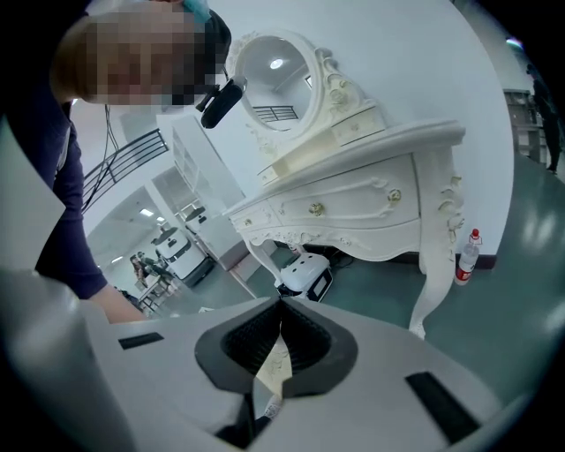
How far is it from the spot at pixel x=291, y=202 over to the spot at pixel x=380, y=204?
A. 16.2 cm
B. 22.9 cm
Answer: B
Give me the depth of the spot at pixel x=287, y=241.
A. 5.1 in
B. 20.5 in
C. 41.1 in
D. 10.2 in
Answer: B
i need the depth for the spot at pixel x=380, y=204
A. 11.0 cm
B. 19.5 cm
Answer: B
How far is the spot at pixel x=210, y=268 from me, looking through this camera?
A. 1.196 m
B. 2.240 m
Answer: B
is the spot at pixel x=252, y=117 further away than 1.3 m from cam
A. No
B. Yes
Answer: A
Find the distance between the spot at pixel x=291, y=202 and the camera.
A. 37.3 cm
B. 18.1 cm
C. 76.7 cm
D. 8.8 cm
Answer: A
